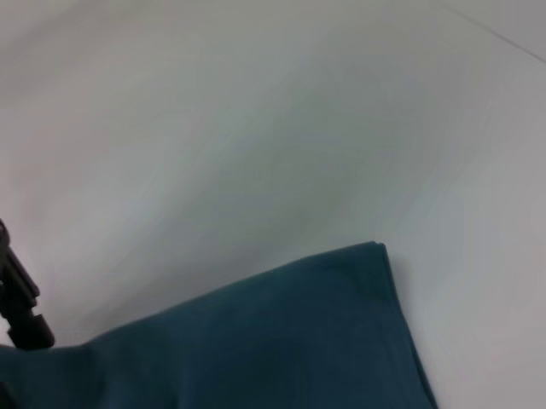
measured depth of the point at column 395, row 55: 41.7 cm
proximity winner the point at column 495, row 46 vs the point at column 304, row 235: the point at column 304, row 235
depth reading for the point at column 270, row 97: 40.5 cm
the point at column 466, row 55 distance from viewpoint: 41.0 cm
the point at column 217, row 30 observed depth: 45.0 cm
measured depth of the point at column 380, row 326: 29.5 cm
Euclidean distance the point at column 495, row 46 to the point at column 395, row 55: 7.8 cm
